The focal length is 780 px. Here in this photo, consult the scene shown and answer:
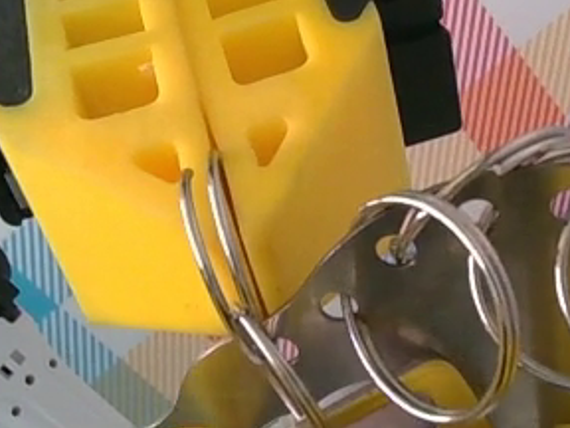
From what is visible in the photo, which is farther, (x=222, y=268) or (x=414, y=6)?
(x=414, y=6)

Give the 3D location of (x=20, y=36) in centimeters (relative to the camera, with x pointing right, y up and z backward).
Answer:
(-3.4, 2.3, -10.5)

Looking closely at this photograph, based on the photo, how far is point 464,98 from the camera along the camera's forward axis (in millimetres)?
737

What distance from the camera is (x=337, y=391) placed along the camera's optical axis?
92mm

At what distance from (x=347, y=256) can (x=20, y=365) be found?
0.426 metres

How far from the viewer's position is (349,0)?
0.100 metres

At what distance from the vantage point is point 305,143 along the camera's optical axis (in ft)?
0.288

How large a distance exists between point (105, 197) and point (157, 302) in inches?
0.60

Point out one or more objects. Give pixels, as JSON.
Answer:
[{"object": "keyring", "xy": [543, 339]}]

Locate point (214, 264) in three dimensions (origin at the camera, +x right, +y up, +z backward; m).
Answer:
(-0.007, -0.005, -0.085)

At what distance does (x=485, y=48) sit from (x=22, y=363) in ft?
1.589

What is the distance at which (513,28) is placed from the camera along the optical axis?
709 mm

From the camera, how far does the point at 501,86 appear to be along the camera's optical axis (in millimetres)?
732

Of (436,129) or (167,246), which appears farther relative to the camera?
(436,129)

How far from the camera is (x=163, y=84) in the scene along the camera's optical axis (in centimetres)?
9.6

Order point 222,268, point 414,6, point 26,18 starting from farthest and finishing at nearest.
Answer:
point 414,6 > point 26,18 > point 222,268

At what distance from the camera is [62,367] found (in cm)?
49.5
